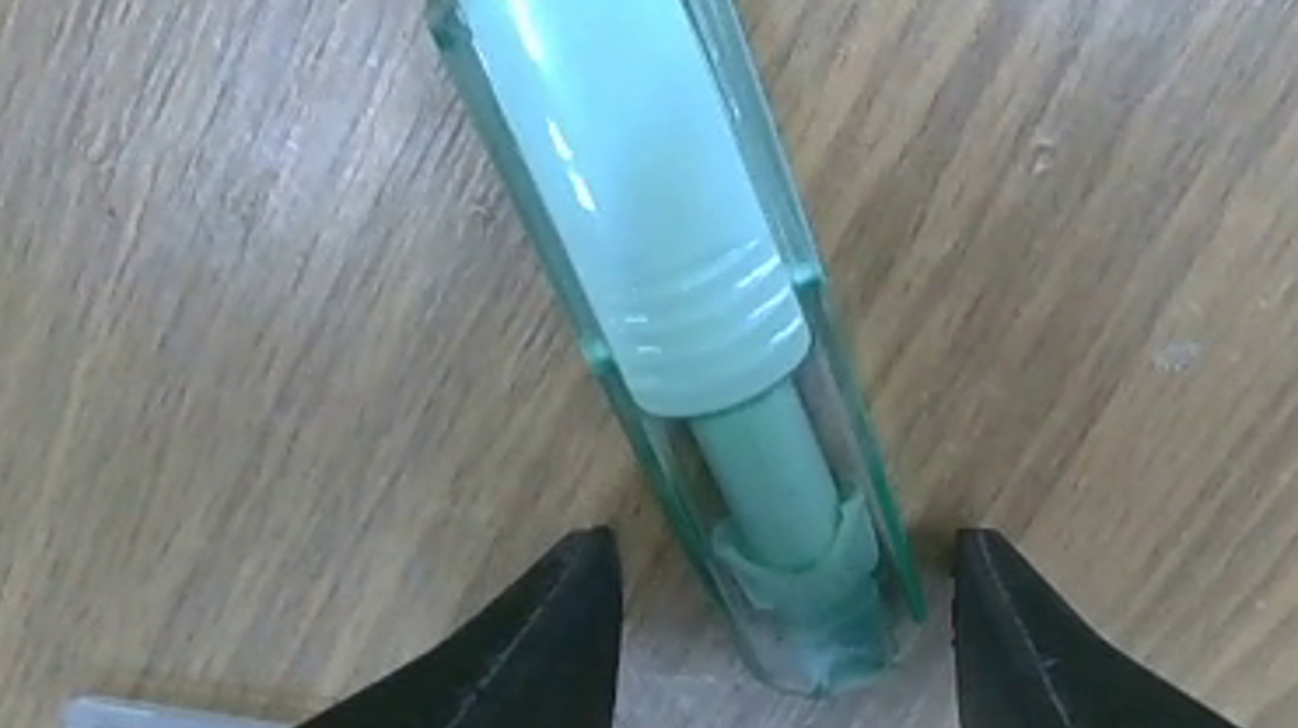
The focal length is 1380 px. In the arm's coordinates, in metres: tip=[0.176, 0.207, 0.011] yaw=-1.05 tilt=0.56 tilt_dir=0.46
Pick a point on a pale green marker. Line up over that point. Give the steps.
Pale green marker: at (586, 15)
Spot straight below the gripper: (782, 563)
Offset right in the image ≈ -0.017 m
Offset up in the image ≈ 0.059 m
Image right, in the arm's axes = (cos(yaw), sin(yaw)) = (cos(-1.05), sin(-1.05)) = (0.498, -0.867)
Image up, in the arm's axes = (-sin(yaw), cos(yaw)) = (0.867, 0.498)
Move = offset right × image right + offset up × image up = -0.017 × (0.498, -0.867) + 0.059 × (0.867, 0.498) = (0.043, 0.044) m
Goal = tip + move = (0.176, 0.207) + (0.043, 0.044) = (0.219, 0.251) m
Distance to move = √(0.043² + 0.044²) = 0.062 m
Lined up before moving (within 0.02 m)? 0.062 ≥ 0.02, so no
